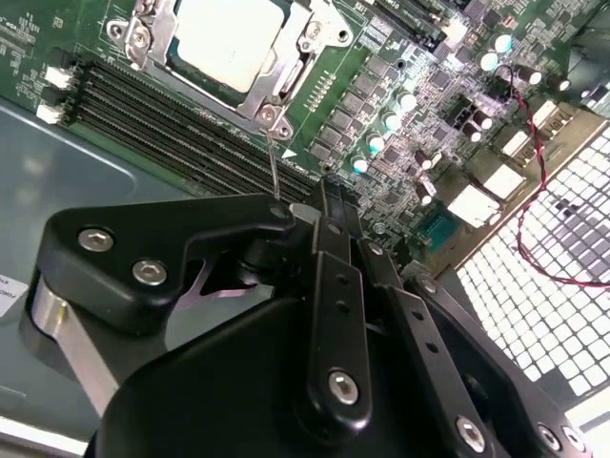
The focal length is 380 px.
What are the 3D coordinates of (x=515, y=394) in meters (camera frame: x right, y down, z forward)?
(0.048, 0.038, 0.084)

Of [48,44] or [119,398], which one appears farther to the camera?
[48,44]

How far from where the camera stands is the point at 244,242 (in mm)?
103

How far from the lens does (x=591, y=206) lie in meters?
0.154

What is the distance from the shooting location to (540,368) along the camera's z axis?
143 millimetres

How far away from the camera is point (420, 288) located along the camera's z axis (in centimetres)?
11.4

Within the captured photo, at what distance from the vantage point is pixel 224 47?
0.579 feet

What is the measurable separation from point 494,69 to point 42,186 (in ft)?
0.731

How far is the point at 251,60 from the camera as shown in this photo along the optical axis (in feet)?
0.590

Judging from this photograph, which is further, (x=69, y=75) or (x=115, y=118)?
(x=115, y=118)

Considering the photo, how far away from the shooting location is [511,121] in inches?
7.84

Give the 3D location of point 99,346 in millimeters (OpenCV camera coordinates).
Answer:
(-35, 21, 65)

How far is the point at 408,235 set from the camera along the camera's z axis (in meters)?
0.240

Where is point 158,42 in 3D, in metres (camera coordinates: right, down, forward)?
(-0.068, -0.087, 0.177)

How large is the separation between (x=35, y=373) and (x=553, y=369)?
0.174 m

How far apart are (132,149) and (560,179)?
219 millimetres

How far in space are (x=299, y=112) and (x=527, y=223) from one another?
0.413ft

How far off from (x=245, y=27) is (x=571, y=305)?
0.180 meters

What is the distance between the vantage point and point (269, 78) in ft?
0.606

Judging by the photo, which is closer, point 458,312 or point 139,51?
point 458,312

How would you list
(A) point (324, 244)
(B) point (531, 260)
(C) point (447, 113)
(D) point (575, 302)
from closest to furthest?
(A) point (324, 244)
(D) point (575, 302)
(B) point (531, 260)
(C) point (447, 113)

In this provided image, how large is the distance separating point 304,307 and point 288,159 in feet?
0.462

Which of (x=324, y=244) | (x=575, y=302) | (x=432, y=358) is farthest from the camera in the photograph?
(x=575, y=302)
